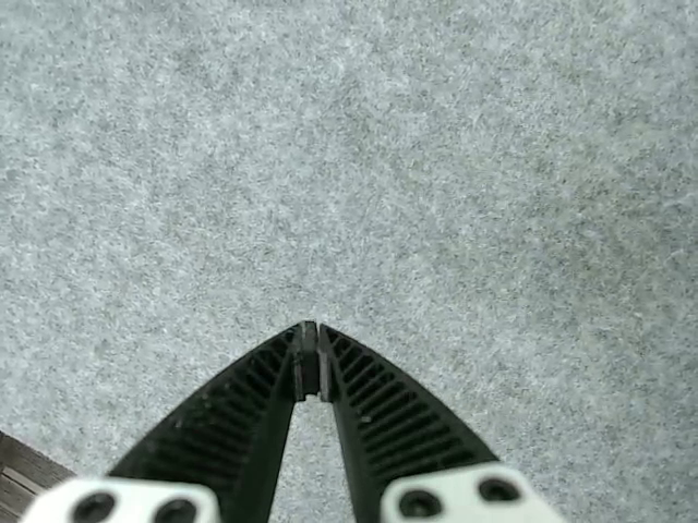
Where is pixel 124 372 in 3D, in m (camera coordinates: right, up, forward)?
(-0.116, -0.063, 0.274)

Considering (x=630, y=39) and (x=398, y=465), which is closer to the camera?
(x=398, y=465)

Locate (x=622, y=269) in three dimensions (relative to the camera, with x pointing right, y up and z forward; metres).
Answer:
(0.136, -0.006, 0.238)

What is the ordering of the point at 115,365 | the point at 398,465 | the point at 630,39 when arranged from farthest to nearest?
the point at 115,365 → the point at 630,39 → the point at 398,465

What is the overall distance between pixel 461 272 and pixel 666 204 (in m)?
0.098

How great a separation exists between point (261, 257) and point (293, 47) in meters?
0.103

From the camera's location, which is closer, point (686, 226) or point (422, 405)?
point (422, 405)

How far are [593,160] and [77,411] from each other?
30.0 cm

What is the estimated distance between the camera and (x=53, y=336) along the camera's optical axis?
0.274 meters

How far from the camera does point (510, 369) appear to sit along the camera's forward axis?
0.828 ft

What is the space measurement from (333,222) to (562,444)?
0.538 ft

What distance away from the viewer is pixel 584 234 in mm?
237

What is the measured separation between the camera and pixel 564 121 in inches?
8.98

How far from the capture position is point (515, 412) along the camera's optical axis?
0.841 feet

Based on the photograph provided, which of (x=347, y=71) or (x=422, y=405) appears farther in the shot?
(x=347, y=71)

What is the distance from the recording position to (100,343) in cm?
27.2

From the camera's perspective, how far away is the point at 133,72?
242mm

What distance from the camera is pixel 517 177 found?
23.5cm

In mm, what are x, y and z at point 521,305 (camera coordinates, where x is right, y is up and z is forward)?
(92, -24, 246)

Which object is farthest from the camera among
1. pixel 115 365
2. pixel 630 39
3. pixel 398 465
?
pixel 115 365

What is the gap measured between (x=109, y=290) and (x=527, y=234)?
216 millimetres

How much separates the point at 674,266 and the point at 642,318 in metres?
0.029

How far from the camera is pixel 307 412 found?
0.267 m
